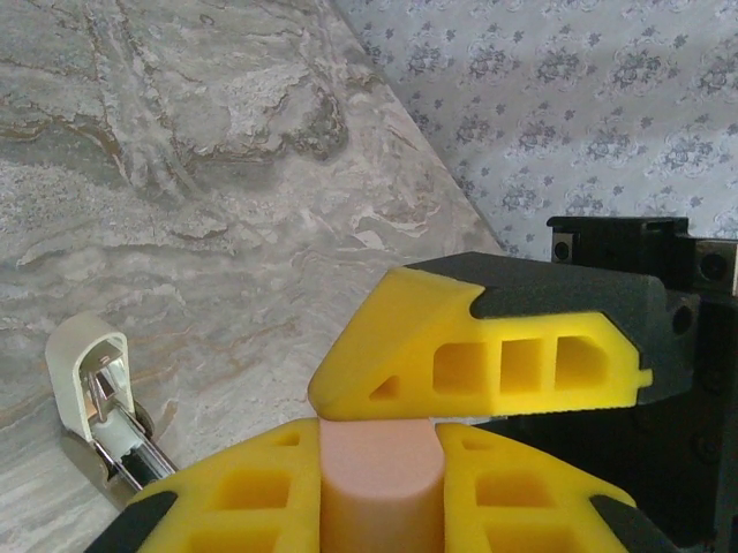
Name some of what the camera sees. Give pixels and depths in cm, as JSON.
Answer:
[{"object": "salmon tray", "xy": [381, 489], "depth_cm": 6.7}]

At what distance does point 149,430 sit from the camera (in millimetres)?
204

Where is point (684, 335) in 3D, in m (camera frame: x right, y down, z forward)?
(0.065, 0.012, 0.093)

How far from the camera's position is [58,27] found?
282mm

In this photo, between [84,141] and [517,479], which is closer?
[517,479]

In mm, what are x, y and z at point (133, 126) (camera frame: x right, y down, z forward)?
(-156, -97, 289)

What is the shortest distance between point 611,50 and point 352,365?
56.2cm

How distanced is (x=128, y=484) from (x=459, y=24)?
1.936 feet

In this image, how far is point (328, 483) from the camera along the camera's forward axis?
6.9 cm

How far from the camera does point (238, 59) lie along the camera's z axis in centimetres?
39.1

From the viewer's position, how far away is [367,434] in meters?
0.082

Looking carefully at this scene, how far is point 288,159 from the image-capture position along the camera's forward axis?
1.252 ft

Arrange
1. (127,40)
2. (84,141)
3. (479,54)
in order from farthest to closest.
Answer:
1. (479,54)
2. (127,40)
3. (84,141)

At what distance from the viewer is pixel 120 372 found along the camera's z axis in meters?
0.180

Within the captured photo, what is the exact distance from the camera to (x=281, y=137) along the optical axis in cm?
38.7

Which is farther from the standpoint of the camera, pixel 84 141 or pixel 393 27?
pixel 393 27

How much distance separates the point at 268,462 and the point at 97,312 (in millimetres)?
201

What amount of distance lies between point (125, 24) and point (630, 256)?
0.363 meters
